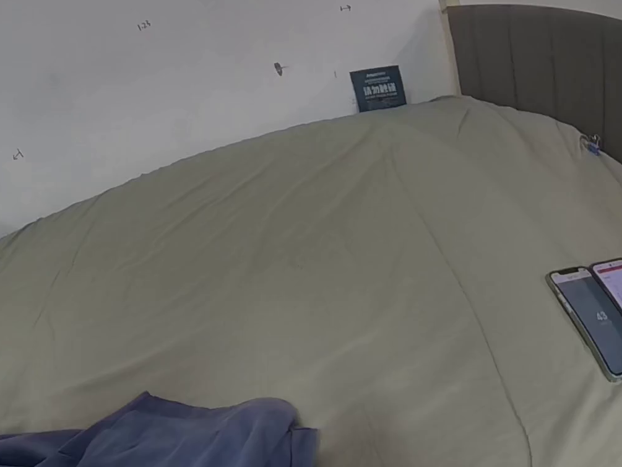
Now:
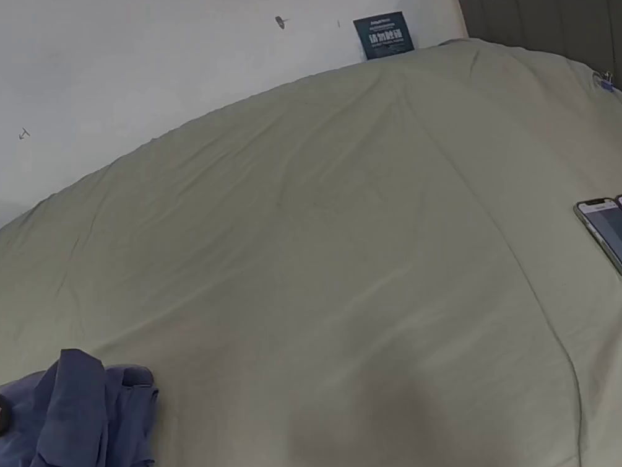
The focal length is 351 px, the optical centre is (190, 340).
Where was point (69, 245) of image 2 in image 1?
[50, 276]
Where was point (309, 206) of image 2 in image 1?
[286, 263]
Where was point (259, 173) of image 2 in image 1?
[241, 223]
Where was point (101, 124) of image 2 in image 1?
[94, 153]
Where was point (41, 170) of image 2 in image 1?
[30, 193]
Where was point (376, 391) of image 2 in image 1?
[333, 454]
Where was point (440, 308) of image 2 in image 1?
[402, 376]
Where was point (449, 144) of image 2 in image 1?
[429, 207]
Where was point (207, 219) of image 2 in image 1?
[186, 267]
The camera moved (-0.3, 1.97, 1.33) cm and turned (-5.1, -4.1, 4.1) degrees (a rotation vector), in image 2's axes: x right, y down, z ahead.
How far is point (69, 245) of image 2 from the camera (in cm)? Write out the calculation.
In image 1: (50, 276)
Lens distortion: too large to triangulate
Depth by eye ≈ 69.7 cm
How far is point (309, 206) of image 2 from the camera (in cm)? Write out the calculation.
In image 1: (286, 263)
Lens distortion: too large to triangulate
Depth by eye ≈ 39.2 cm
